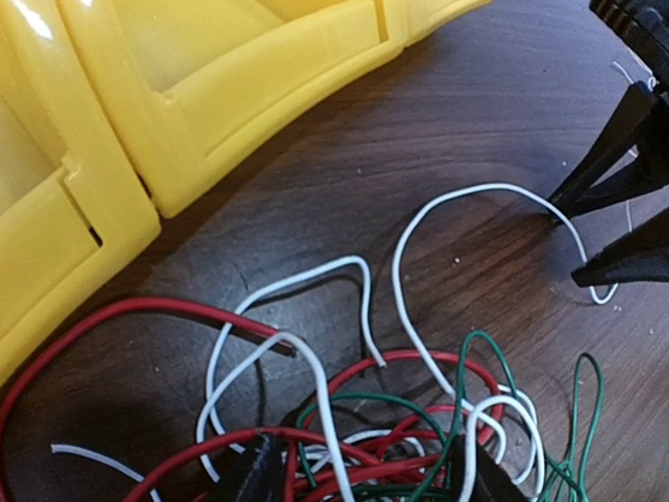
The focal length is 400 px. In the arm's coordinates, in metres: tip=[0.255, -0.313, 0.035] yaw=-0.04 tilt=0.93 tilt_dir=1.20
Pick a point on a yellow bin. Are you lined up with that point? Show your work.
Yellow bin: at (61, 214)
Where the gripper would land if it went straight down: (350, 451)
Offset right in the image ≈ -0.078 m
Offset up in the image ≈ 0.044 m
Image right, in the arm's axes = (cos(yaw), sin(yaw)) = (cos(-0.04), sin(-0.04)) = (0.999, -0.040)
Image up, in the arm's axes = (-sin(yaw), cos(yaw)) = (0.040, 0.999)
Move = offset right × image right + offset up × image up = -0.078 × (0.999, -0.040) + 0.044 × (0.040, 0.999) = (-0.076, 0.047) m
Target = tip + move = (0.255, -0.313) + (-0.076, 0.047) = (0.179, -0.266) m
Length of the move = √((-0.076)² + 0.047²) = 0.089 m
Lined up (within 0.02 m)? 0.089 ≥ 0.02, so no
